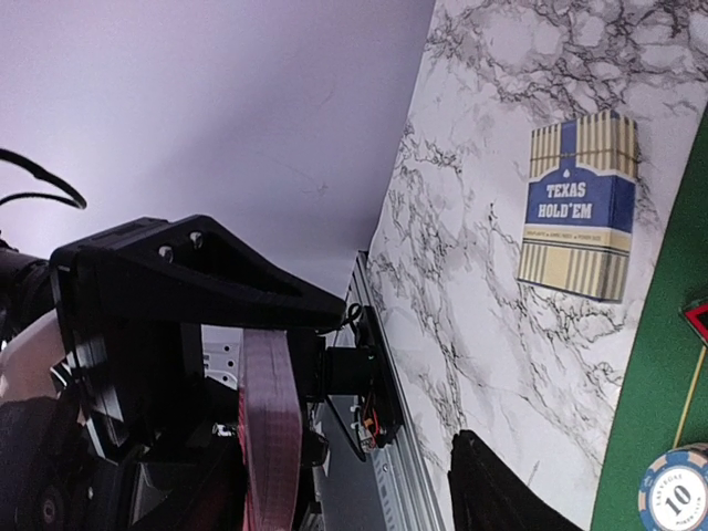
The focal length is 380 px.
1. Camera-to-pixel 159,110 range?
~46.2cm
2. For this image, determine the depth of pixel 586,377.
~16.3cm
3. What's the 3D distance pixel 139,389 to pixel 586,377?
~20.7cm
